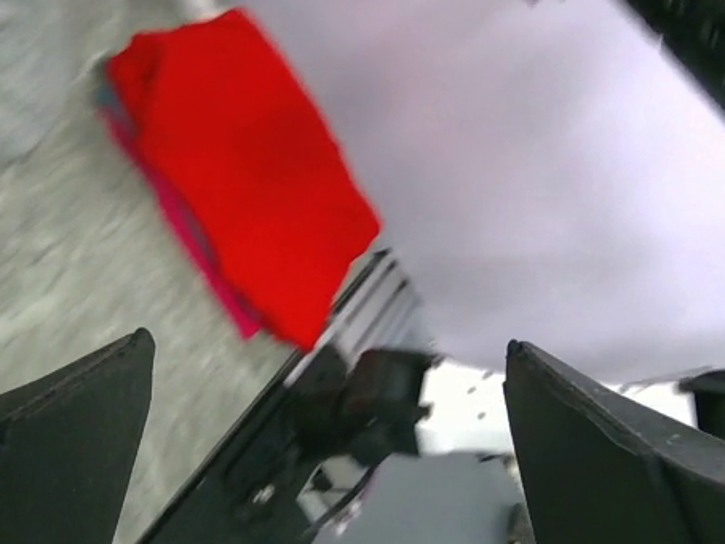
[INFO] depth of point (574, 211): 69.0 centimetres
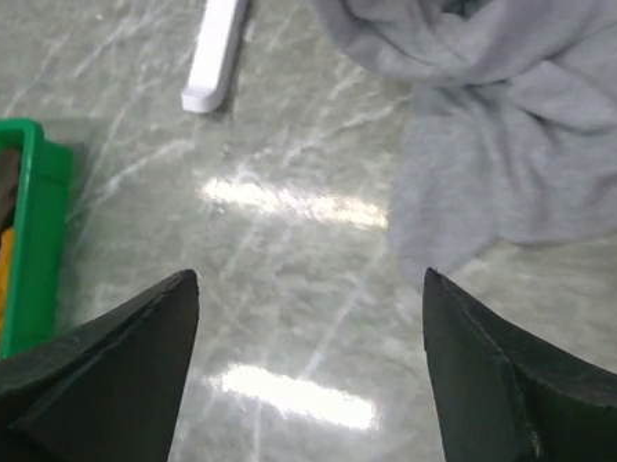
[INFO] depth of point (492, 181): 38.9 centimetres
